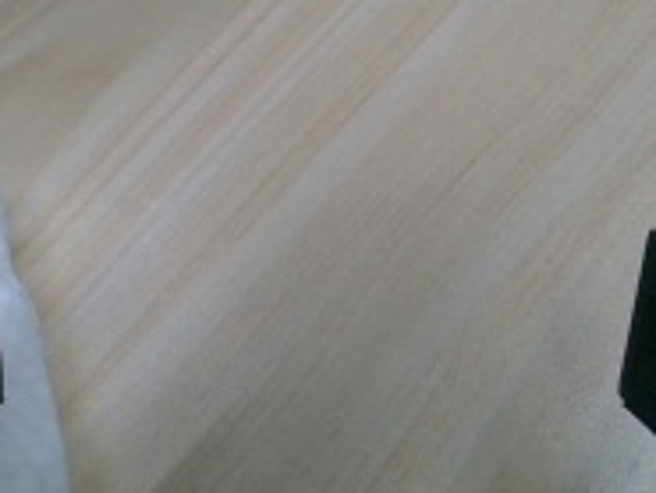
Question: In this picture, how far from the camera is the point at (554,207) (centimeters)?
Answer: About 14.7 centimeters.

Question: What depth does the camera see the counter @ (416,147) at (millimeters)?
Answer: About 153 millimeters.

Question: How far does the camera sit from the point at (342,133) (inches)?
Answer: About 6.1 inches.

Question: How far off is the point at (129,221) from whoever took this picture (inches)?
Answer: About 5.8 inches.

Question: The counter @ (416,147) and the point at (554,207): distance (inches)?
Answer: About 1.1 inches.

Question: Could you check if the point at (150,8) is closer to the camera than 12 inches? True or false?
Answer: True.

